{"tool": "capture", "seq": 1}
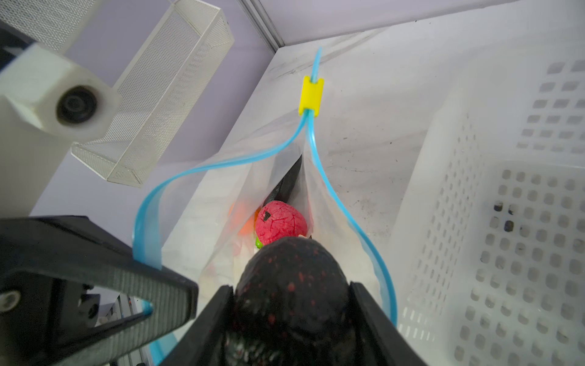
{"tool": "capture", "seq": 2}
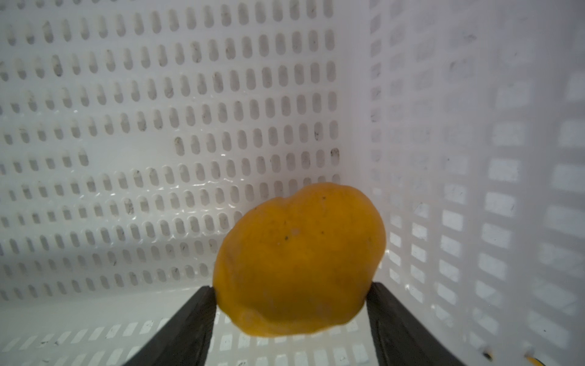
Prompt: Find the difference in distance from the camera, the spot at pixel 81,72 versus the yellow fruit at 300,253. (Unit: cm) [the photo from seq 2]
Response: 3.6 cm.

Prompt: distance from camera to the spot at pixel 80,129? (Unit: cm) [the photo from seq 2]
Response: 12.4 cm.

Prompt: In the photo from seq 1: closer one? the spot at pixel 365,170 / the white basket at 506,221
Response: The white basket at 506,221.

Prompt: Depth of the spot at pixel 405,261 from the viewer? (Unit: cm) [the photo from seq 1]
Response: 13.6 cm.

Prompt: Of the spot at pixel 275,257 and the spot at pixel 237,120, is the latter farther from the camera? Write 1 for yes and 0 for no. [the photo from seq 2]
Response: 1

